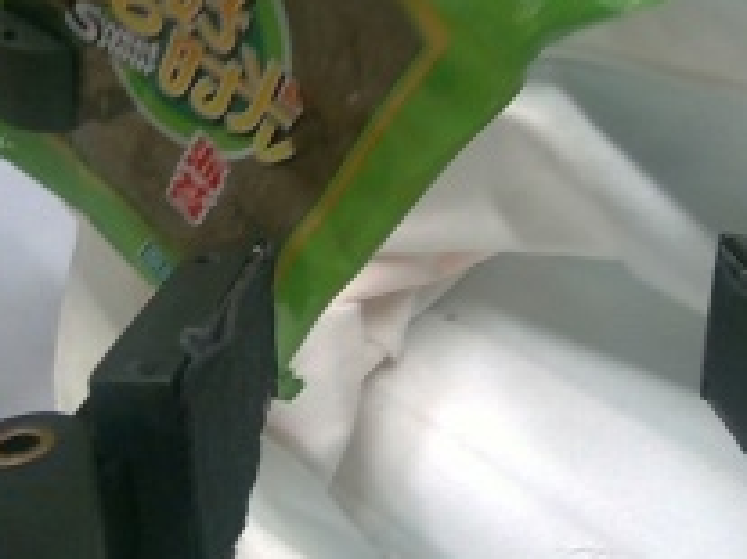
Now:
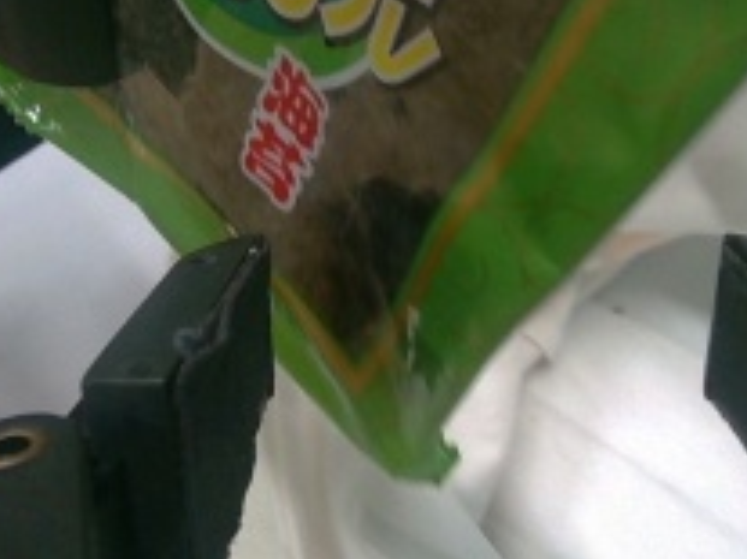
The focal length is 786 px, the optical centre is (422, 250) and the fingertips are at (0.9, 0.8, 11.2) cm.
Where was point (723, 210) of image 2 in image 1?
[520, 233]
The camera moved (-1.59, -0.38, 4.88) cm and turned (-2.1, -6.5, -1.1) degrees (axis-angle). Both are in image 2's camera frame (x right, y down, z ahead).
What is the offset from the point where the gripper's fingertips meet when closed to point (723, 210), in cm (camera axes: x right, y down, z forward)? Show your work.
In image 1: (520, 233)
Lens distortion: small
Corrected for the turn = (520, 233) rotated by (2.1, 6.5, 1.1) degrees = (613, 206)
Parallax in x = 613 − 723 = -110 px
Pixels from centre = 613 − 422 = 191 px
Depth = (focal length × move right − pixels from centre × move ahead) / parallax = (786 × (-1.59) − 191 × 4.88) / (-110) = (-1249.74 − 932.08) / (-110) = -2181.82 / (-110) = 19.8 cm
Right of the camera = (x − centre x) × depth / focal length = (723 − 422) × 19.8 / 786 = 7.6 cm
Down from the camera = (y − centre y) × depth / focal length = (210 − 250) × 19.8 / 786 = -1.0 cm
From the fingertips = (right, down, depth) − fingertips = (7.6, -1.0, 19.8) − (0.9, 0.8, 11.2) = (6.7, -1.8, 8.6) cm
Between the fingers? no
